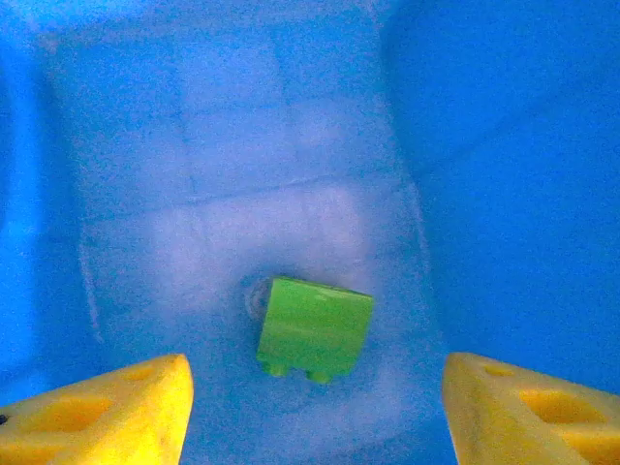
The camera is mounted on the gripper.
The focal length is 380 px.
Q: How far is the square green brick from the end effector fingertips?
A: The separation between the fingertips and the square green brick measures 2.5 cm.
